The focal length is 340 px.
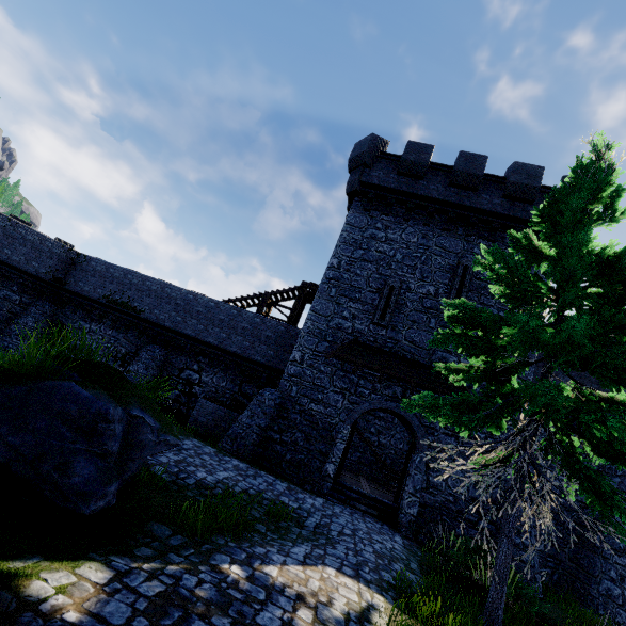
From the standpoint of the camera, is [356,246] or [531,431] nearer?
[531,431]

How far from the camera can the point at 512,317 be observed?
5635 mm

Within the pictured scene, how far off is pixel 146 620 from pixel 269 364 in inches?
611

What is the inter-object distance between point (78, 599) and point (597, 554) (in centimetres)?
1840

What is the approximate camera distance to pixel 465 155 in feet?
55.5

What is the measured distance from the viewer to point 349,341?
15.2 meters

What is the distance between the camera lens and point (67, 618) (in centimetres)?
273

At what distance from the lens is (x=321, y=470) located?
1352 centimetres

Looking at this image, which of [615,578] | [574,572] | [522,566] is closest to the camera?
[522,566]

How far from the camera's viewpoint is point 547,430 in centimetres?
637

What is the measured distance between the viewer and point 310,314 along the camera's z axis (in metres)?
16.1

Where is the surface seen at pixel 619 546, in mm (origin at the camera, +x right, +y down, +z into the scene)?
(11311, 8649, 12823)

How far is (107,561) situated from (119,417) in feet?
5.63

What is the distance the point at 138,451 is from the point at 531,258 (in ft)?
30.0

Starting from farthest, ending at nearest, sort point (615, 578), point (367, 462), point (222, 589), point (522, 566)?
point (367, 462) > point (615, 578) > point (522, 566) > point (222, 589)

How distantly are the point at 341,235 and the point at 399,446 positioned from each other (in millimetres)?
13309

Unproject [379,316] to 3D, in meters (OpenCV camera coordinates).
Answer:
(2.98, 0.15, 15.53)

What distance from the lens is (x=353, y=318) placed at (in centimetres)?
1575

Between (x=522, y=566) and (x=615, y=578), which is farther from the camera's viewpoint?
(x=615, y=578)

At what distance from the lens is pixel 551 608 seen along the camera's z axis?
376 inches

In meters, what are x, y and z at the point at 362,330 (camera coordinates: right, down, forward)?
(2.21, 0.78, 15.52)

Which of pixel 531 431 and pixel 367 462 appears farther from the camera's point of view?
pixel 367 462

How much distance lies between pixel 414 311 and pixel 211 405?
10.5m
